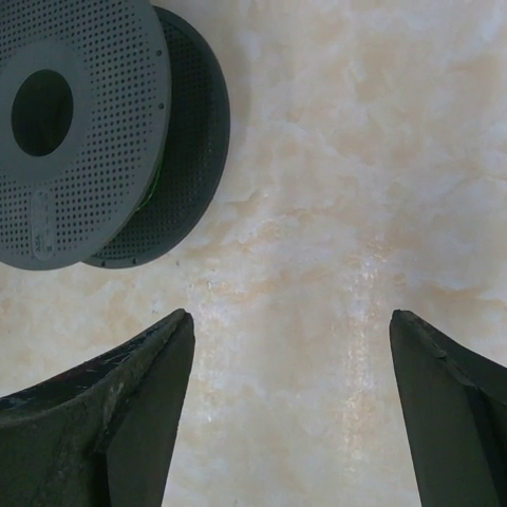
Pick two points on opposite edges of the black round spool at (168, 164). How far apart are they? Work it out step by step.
Actual span ≈ 16.5 cm
Edge pixels: (142, 263), (202, 37)
Apparent span = √((202 − 142)² + (263 − 37)²) = 234 px
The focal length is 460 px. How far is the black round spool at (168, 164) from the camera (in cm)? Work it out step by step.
Depth = focal length × actual span / apparent span = 460 × 16.5 / 234 = 32.4 cm
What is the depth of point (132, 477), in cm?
9.5
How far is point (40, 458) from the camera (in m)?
0.06
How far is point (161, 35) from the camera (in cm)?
25.1
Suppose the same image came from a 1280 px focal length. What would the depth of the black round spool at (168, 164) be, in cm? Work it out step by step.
Depth = focal length × actual span / apparent span = 1280 × 16.5 / 234 = 90.3 cm
